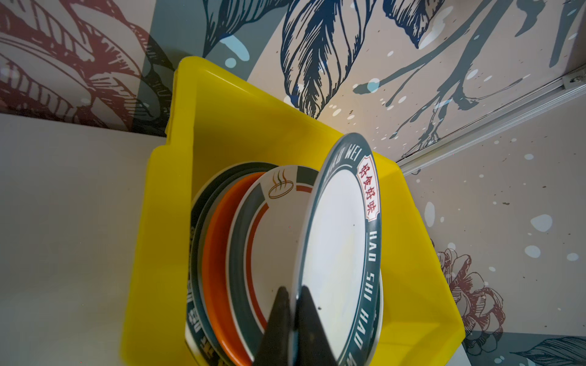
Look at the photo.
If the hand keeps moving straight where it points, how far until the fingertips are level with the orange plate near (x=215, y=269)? ~0.041 metres
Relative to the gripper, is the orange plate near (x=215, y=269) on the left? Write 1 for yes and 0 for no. 1
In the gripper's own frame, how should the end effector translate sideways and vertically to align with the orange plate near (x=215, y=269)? left 0.054 metres; down 0.032 metres
